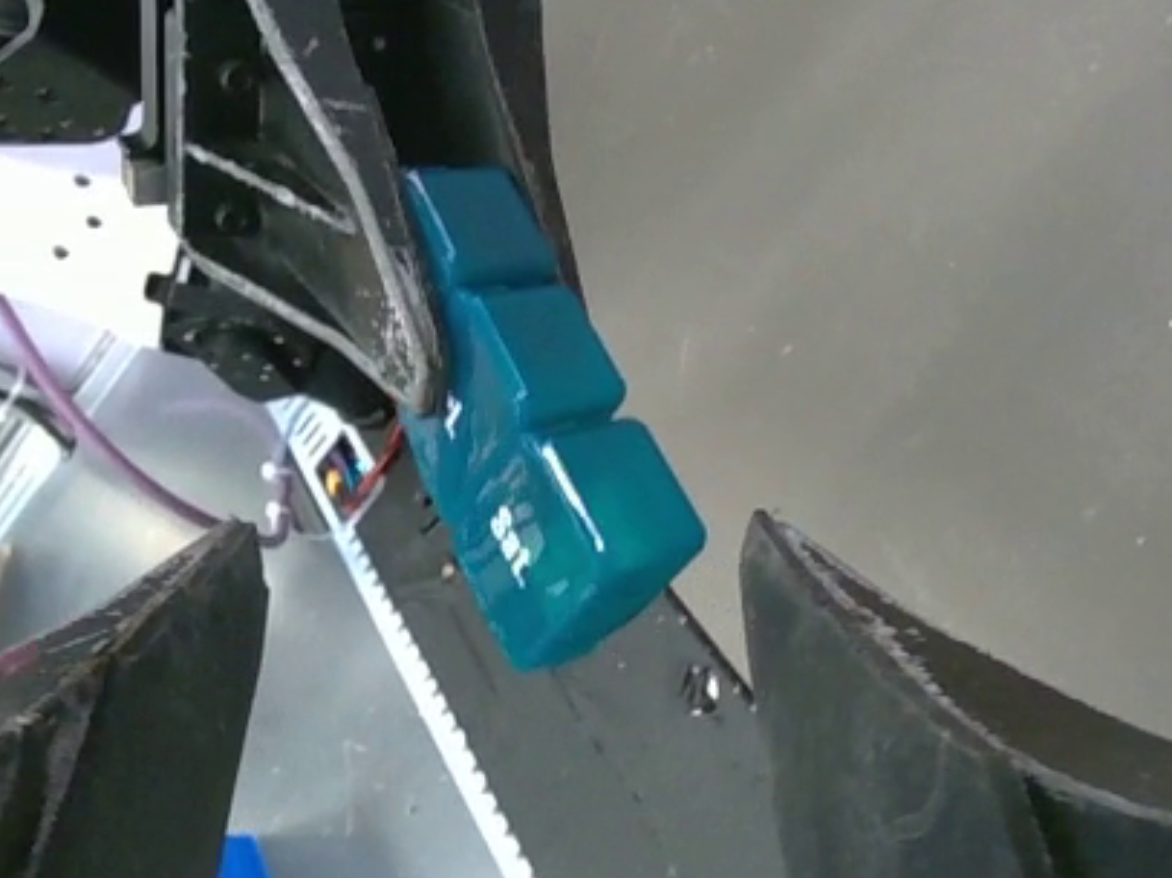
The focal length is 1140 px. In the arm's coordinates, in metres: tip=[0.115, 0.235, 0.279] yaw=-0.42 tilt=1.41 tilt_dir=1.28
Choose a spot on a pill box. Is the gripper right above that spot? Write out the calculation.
Pill box: pixel (544, 443)
Where the gripper would land: (618, 589)
Error right in the picture ≈ -0.008 m
Error up in the picture ≈ 0.023 m
Picture right, in the arm's axes = (cos(yaw), sin(yaw)) = (cos(-0.42), sin(-0.42)) = (0.913, -0.408)
Picture up, in the arm's axes = (-sin(yaw), cos(yaw)) = (0.408, 0.913)
Move = error right × picture right + error up × picture up = -0.008 × (0.913, -0.408) + 0.023 × (0.408, 0.913) = (0.002, 0.024) m
Target = tip + move = (0.115, 0.235) + (0.002, 0.024) = (0.117, 0.259) m
Length of the move = √(0.002² + 0.024²) = 0.024 m
Lined up (within 0.02 m)? 0.024 ≥ 0.02, so no
